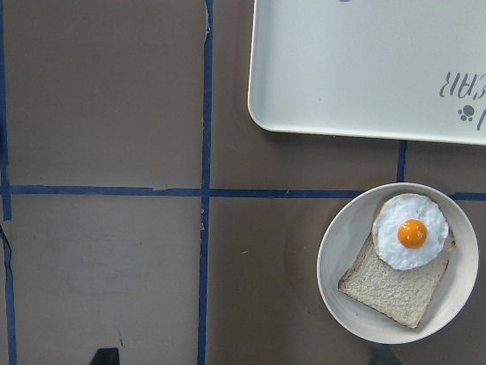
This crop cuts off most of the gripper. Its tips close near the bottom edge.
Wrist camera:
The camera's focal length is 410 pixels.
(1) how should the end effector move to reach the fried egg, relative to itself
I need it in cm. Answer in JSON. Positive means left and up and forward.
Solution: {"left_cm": -22.3, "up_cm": 0.2, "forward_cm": 31.9}
